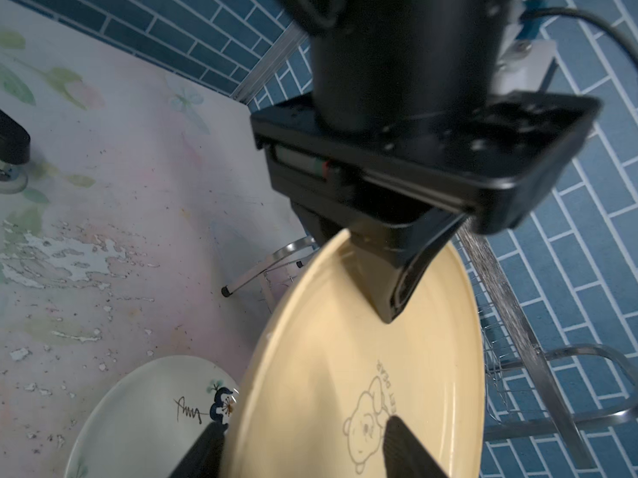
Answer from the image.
With a reach of 70 cm from the fingertips, would the gripper be unable to touch the cream plate located at <149, 419> without moving the arm? Yes or no?
Answer: No.
Taking the yellow plate located at <341, 370> as the fixed target, in which direction, right or left, must the cream plate located at <149, 419> travel within the frame?
Answer: Right.
Does moving the cream plate located at <149, 419> to where the yellow plate located at <341, 370> is mean moving it farther from the camera or closer to the camera?
Answer: Closer.
